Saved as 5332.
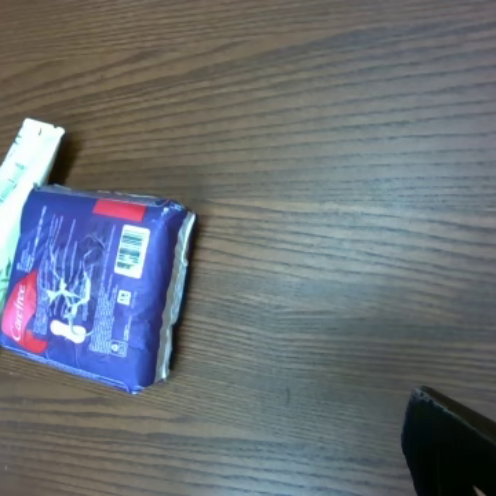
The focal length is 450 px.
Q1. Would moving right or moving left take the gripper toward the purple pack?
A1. left

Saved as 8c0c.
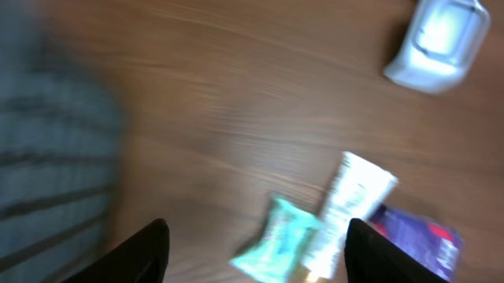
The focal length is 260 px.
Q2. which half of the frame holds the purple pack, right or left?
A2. right

